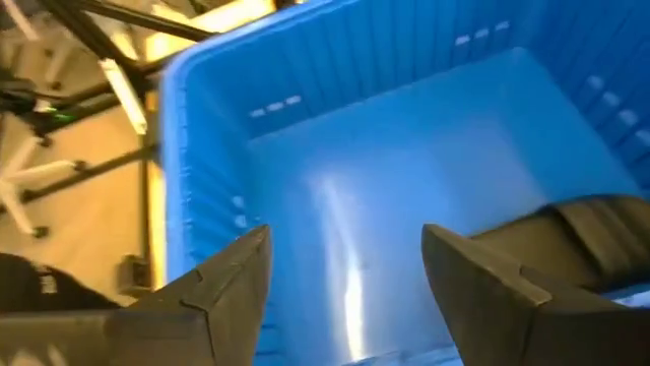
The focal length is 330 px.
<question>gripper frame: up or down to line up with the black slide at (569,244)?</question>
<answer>Move down.</answer>
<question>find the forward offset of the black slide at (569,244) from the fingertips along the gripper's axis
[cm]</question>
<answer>The black slide at (569,244) is 22.2 cm ahead.</answer>
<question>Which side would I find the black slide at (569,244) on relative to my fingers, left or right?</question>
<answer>Right!</answer>
